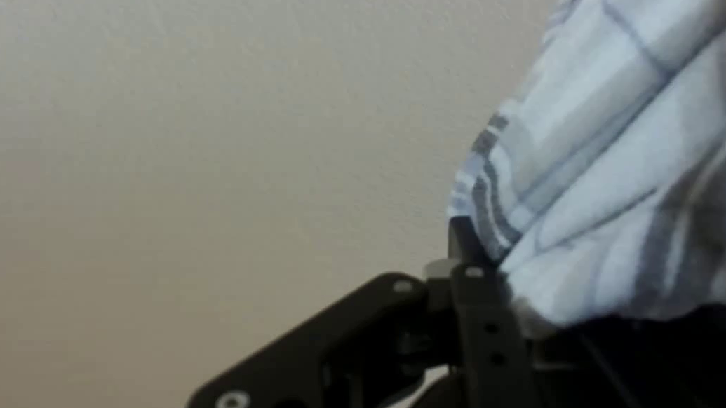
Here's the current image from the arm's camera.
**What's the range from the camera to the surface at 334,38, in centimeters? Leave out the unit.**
61.6

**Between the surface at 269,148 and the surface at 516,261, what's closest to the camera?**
surface at 516,261

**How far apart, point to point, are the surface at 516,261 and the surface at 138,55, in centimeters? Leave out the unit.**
62.4

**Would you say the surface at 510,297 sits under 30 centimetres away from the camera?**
Yes.

